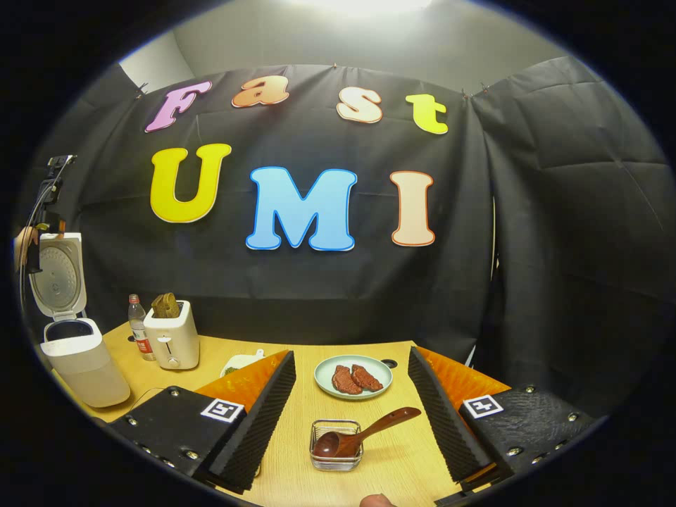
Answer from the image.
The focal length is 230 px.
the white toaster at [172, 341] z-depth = 412 mm
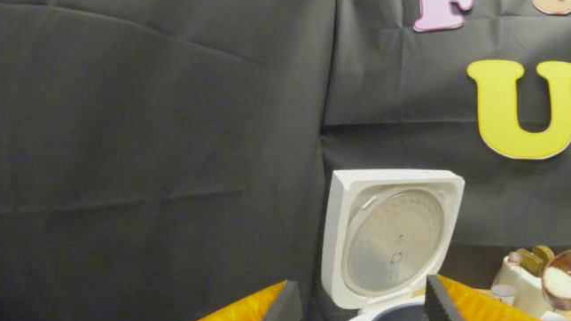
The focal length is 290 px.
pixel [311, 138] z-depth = 995 mm
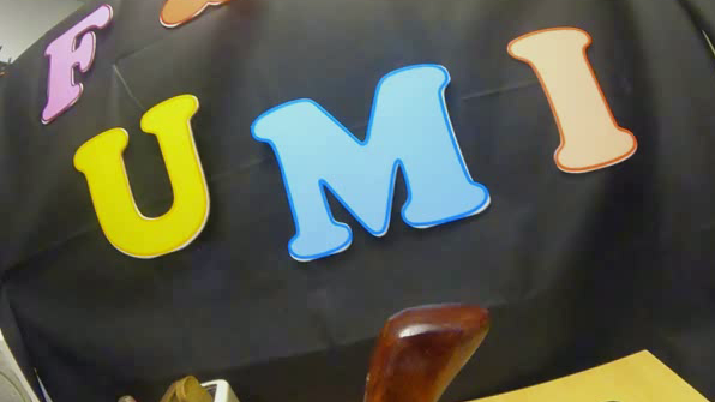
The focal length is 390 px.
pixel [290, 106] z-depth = 689 mm
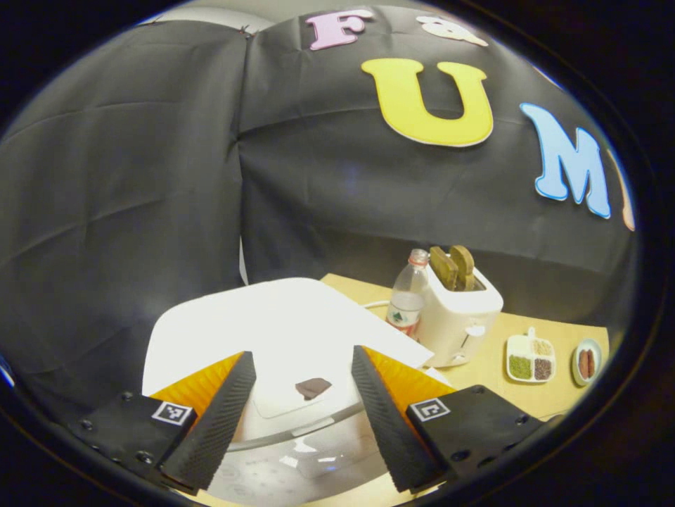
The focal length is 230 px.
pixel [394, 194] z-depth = 553 mm
